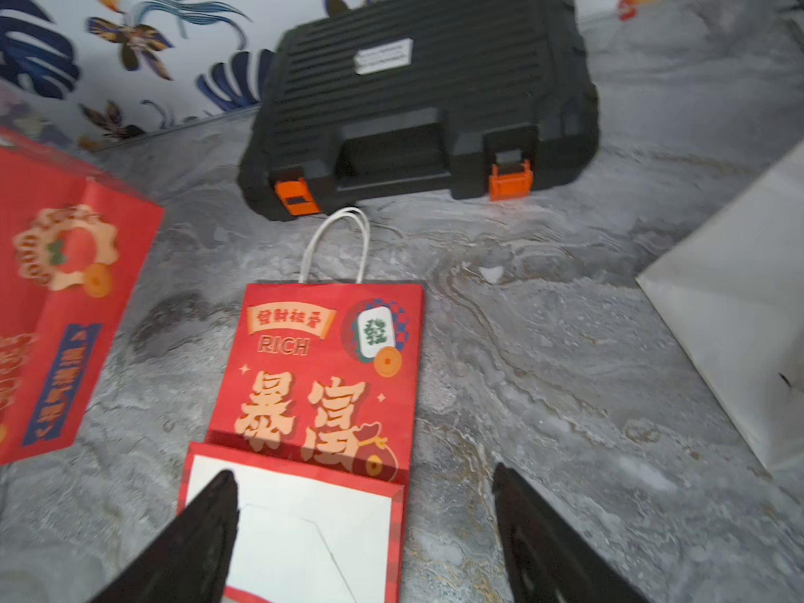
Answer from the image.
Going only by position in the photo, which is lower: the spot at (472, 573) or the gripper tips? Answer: the spot at (472, 573)
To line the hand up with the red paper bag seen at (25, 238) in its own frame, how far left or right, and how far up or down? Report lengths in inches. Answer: left: 8.5 inches, then up: 0.9 inches
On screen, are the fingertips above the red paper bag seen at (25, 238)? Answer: no
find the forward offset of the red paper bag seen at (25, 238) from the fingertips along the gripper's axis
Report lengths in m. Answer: 0.139 meters
